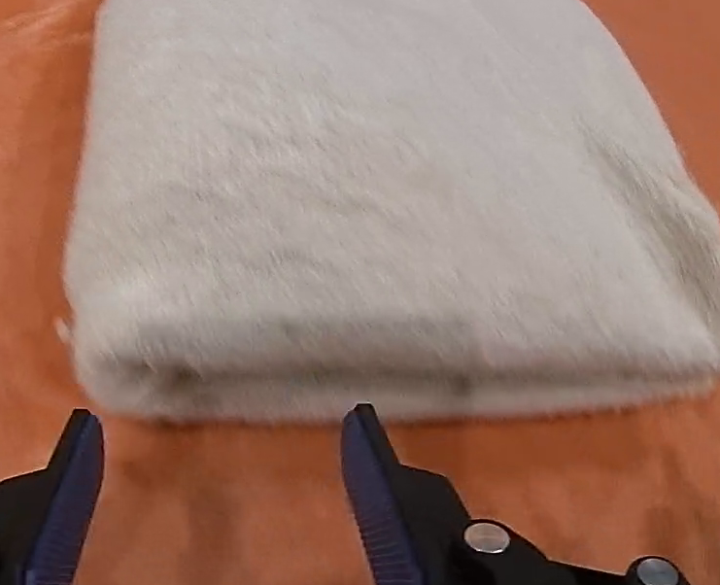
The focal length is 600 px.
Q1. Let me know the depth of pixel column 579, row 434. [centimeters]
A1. roughly 22 centimeters

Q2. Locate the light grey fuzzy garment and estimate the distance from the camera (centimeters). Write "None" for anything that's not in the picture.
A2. column 376, row 167, 17 centimeters

